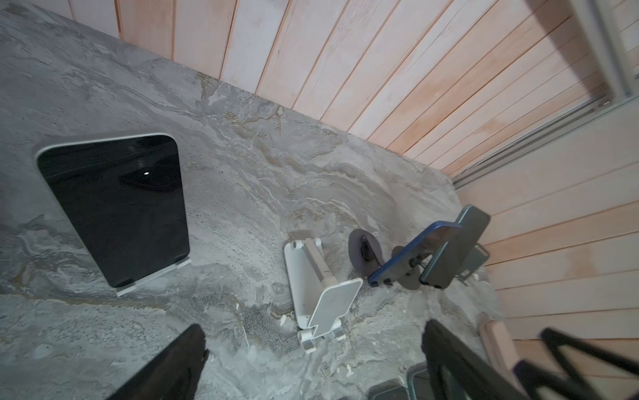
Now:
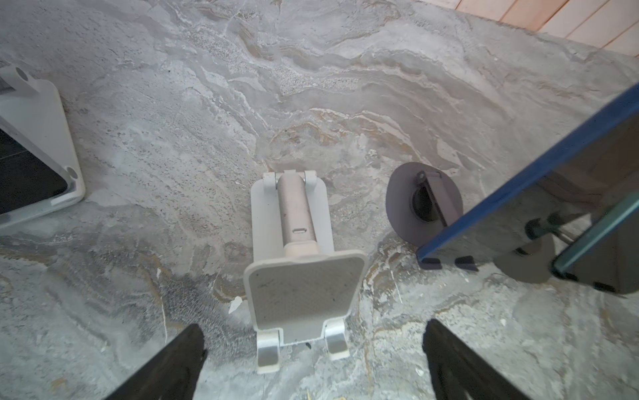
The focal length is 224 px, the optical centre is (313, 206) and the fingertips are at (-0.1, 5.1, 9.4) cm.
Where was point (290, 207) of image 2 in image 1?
[316, 260]
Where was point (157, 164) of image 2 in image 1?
[225, 235]
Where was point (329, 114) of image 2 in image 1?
[315, 201]
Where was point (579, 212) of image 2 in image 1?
[428, 252]
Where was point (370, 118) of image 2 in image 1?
[335, 203]
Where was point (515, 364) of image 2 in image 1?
[411, 332]
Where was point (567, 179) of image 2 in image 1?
[428, 238]
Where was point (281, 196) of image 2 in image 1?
[309, 254]
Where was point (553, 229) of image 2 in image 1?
[419, 262]
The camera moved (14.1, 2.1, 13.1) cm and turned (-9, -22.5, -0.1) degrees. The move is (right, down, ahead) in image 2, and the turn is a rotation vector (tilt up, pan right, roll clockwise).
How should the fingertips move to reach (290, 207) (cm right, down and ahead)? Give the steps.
In image 1: (316, 260)
Lens distortion: small
Without the rotation = (316, 260) rotated by (9, 22.5, 0.1) degrees = (408, 227)
Disparity in x = 408 - 290 = 118 px
Pixels from centre = 408 - 313 = 95 px
Depth = (focal length · move right - pixels from centre · move ahead) / disparity = (224 · 14.1 - 95 · 13.1) / 118 = (3158.4 - 1244.5) / 118 = 1913.9 / 118 = 16.2 cm
Right of the camera = (x - centre x) · depth / focal length = (290 - 313) · 16.2 / 224 = -1.7 cm
Down from the camera = (y - centre y) · depth / focal length = (207 - 206) · 16.2 / 224 = 0.1 cm
From the fingertips = (right, down, depth) - fingertips = (-1.7, 0.1, 16.2) - (-0.1, 5.1, 9.4) = (-1.6, -5.0, 6.8) cm
If I closed now, would that point be between the fingertips? no
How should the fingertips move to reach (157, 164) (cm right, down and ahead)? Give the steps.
In image 1: (225, 235)
Lens distortion: small
Without the rotation = (225, 235) rotated by (9, 22.5, 0.1) degrees = (318, 198)
Disparity in x = 318 - 157 = 161 px
Pixels from centre = 318 - 313 = 5 px
Depth = (focal length · move right - pixels from centre · move ahead) / disparity = (224 · 14.1 - 5 · 13.1) / 161 = (3158.4 - 65.5) / 161 = 3092.9 / 161 = 19.2 cm
Right of the camera ≈ -13.3 cm
Down from the camera ≈ -3.4 cm
From the fingertips = (right, down, depth) - fingertips = (-13.3, -3.4, 19.2) - (-0.1, 5.1, 9.4) = (-13.2, -8.5, 9.8) cm
If I closed now, would that point be between the fingertips? no
